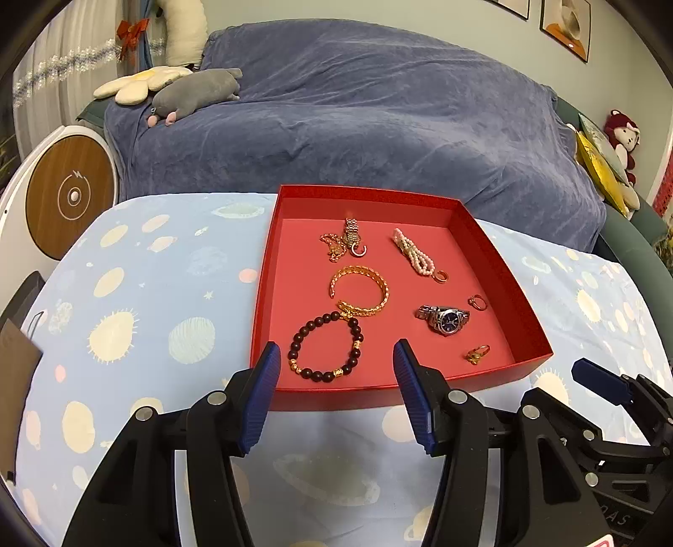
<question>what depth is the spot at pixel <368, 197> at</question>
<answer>About 309 millimetres.</answer>
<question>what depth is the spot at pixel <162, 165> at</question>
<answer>About 717 millimetres.</answer>
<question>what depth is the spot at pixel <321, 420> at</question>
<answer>About 167 millimetres.</answer>
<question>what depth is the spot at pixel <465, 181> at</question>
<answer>About 724 millimetres.</answer>
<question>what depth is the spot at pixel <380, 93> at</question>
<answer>About 874 millimetres.</answer>
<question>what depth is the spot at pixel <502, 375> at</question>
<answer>About 165 millimetres.</answer>
